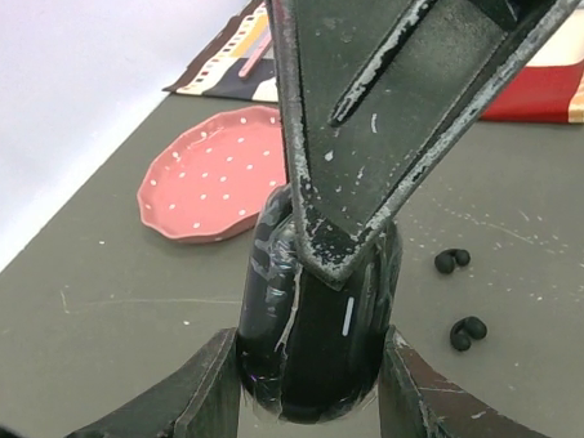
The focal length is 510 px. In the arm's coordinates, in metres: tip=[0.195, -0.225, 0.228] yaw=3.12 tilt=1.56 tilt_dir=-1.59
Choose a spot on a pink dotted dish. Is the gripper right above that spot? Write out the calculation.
Pink dotted dish: at (204, 192)
Where the gripper would land: (310, 342)
Gap right in the image ≈ -0.188 m
Gap up in the image ≈ 0.339 m
Image right, in the arm's axes = (cos(yaw), sin(yaw)) = (cos(3.12), sin(3.12)) = (-1.000, 0.022)
Image up, in the arm's axes = (-sin(yaw), cos(yaw)) = (-0.022, -1.000)
Move = gap right · image right + gap up · image up = -0.188 · (-1.000, 0.022) + 0.339 · (-0.022, -1.000) = (0.181, -0.343) m
Target = tip + move = (0.195, -0.225) + (0.181, -0.343) = (0.376, -0.568) m
Length of the move = √(0.181² + (-0.343)²) = 0.388 m
Lined up (within 0.02 m)? 0.388 ≥ 0.02, so no
